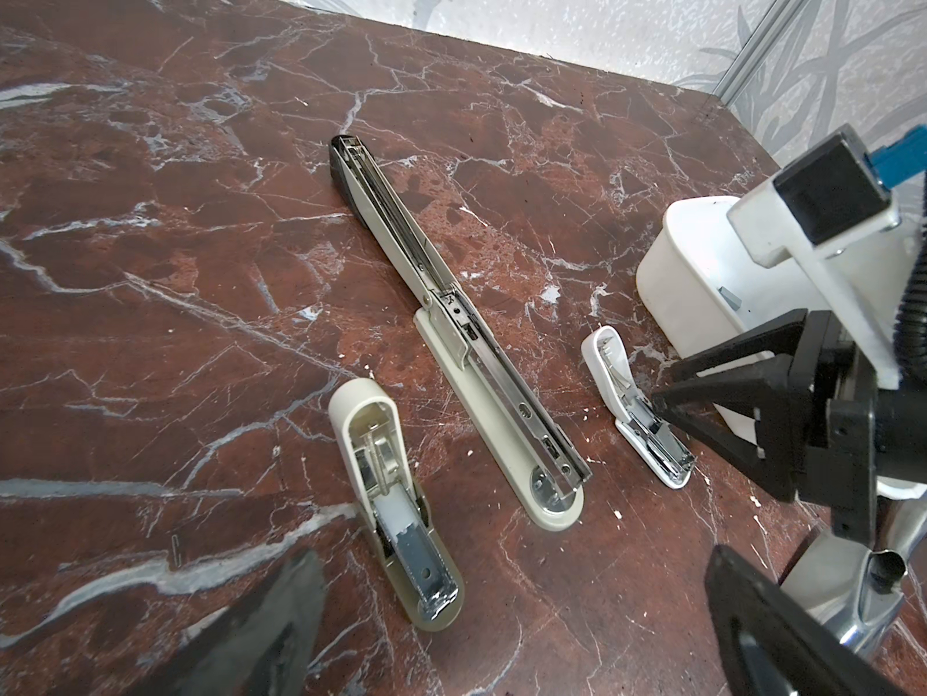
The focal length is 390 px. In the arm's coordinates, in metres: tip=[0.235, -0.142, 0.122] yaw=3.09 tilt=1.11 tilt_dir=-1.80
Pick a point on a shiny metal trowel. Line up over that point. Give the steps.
Shiny metal trowel: at (849, 578)
Spot straight below the gripper: (433, 604)
Gap right in the image ≈ 0.262 m
Gap up in the image ≈ 0.017 m
Image right, in the arm's axes = (cos(yaw), sin(yaw)) = (cos(3.09), sin(3.09)) = (-0.999, 0.052)
Image up, in the arm's axes = (-sin(yaw), cos(yaw)) = (-0.052, -0.999)
Move = gap right * image right + gap up * image up = 0.262 * (-0.999, 0.052) + 0.017 * (-0.052, -0.999) = (-0.263, -0.003) m
Goal = tip + move = (0.235, -0.142) + (-0.263, -0.003) = (-0.028, -0.145) m
Length of the move = sqrt((-0.263)^2 + (-0.003)^2) = 0.263 m
Lined up to begin with (within 0.02 m)? 0.263 >= 0.02, so no
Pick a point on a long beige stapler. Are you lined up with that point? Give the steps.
Long beige stapler: at (470, 355)
Spot straight below the gripper: (433, 604)
Gap right in the image ≈ 0.008 m
Gap up in the image ≈ 0.120 m
Image right, in the arm's axes = (cos(yaw), sin(yaw)) = (cos(3.09), sin(3.09)) = (-0.999, 0.052)
Image up, in the arm's axes = (-sin(yaw), cos(yaw)) = (-0.052, -0.999)
Move = gap right * image right + gap up * image up = 0.008 * (-0.999, 0.052) + 0.120 * (-0.052, -0.999) = (-0.014, -0.119) m
Goal = tip + move = (0.235, -0.142) + (-0.014, -0.119) = (0.221, -0.261) m
Length of the move = sqrt((-0.014)^2 + (-0.119)^2) = 0.120 m
Lined up (within 0.02 m)? 0.120 >= 0.02, so no
